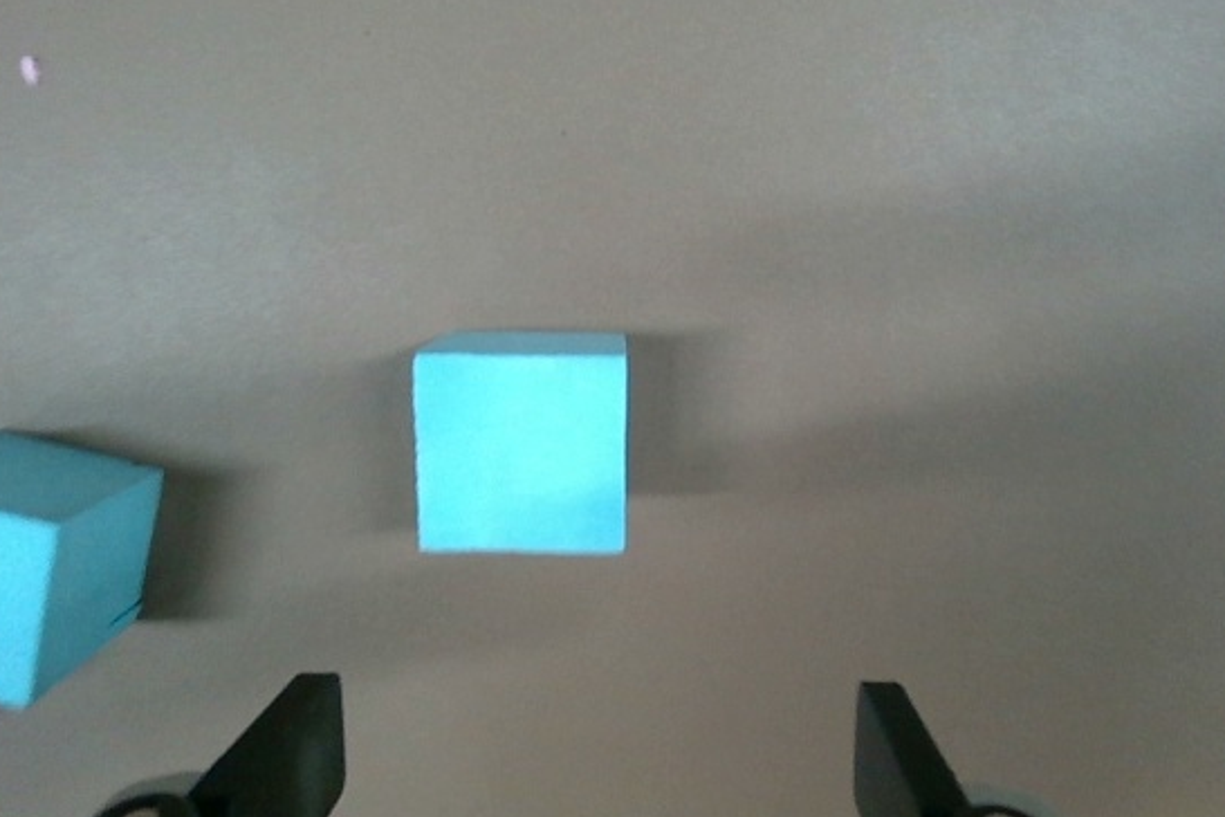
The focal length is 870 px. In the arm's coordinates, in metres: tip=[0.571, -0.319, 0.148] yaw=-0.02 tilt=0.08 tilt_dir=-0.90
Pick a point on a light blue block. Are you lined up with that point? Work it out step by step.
Light blue block: at (43, 526)
Spot straight below the gripper: (605, 556)
Gap right in the picture ~ -0.161 m
Gap up in the picture ~ 0.015 m
Picture right, in the arm's axes = (cos(yaw), sin(yaw)) = (cos(-0.02), sin(-0.02)) = (1.000, -0.020)
Picture up, in the arm's axes = (-sin(yaw), cos(yaw)) = (0.020, 1.000)
Move = gap right * picture right + gap up * picture up = -0.161 * (1.000, -0.020) + 0.015 * (0.020, 1.000) = (-0.161, 0.018) m
New position = tip + move = (0.571, -0.319) + (-0.161, 0.018) = (0.410, -0.301) m
Distance to move = sqrt((-0.161)**2 + 0.018**2) = 0.162 m
Lined up (within 0.02 m)? 0.162 >= 0.02, so no
